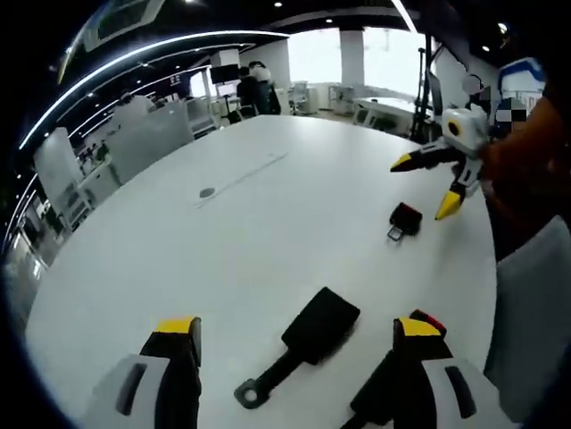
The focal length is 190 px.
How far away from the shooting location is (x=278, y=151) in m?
0.54

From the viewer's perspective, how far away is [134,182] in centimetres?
52.2

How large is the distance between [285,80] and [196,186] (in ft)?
17.31

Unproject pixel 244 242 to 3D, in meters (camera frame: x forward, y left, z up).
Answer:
(0.289, 0.078, -0.024)

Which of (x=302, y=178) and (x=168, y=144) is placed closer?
(x=302, y=178)

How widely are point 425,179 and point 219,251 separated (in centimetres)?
52.0

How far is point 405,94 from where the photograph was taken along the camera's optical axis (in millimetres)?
2826

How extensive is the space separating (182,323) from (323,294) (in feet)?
0.48

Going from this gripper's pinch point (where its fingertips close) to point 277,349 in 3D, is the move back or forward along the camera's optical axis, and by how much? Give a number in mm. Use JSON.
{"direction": "forward", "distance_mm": 61}

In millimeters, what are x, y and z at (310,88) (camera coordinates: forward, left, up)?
(3690, -416, 3348)

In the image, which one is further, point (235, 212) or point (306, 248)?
point (235, 212)

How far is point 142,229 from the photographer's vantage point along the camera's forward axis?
327mm

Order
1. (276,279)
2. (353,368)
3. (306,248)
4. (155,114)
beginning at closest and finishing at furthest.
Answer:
(353,368)
(276,279)
(306,248)
(155,114)

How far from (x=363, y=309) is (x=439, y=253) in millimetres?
174

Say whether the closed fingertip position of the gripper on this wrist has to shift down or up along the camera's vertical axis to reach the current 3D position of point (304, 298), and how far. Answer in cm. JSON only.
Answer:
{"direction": "down", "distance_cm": 2.8}

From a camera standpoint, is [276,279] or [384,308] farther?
[276,279]

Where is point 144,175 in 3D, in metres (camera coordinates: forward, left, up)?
(0.545, 0.575, 0.199)

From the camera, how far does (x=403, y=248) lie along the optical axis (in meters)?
0.26

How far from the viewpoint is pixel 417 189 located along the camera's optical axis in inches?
14.75

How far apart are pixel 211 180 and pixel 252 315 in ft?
1.20

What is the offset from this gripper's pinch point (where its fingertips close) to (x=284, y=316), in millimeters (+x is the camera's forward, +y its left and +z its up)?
(89, 15, -46)

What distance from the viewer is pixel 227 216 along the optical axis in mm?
335

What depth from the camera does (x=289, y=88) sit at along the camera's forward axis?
412.1cm

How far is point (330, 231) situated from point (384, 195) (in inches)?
6.40

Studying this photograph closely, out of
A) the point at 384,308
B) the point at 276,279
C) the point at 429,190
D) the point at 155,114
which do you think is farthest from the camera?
the point at 155,114

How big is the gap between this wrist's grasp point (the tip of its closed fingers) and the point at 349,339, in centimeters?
10.9

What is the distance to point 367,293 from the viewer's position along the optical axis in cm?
21.8
